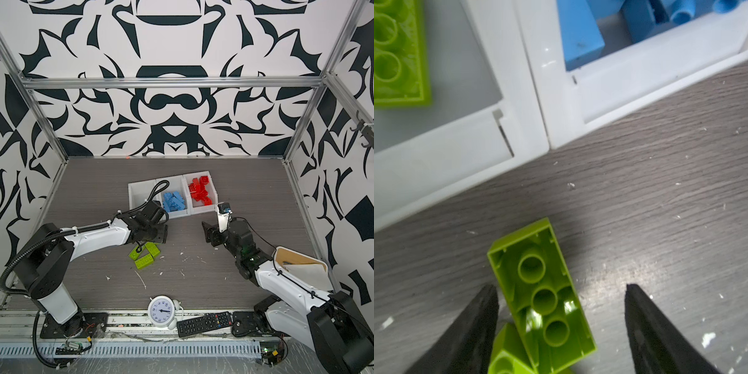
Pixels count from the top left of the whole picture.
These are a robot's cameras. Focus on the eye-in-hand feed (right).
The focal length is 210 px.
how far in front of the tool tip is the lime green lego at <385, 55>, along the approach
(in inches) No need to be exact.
Around 2 inches to go.
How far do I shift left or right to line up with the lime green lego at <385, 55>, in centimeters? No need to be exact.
Approximately 8 centimeters to the left.
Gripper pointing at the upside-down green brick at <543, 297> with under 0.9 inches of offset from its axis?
yes
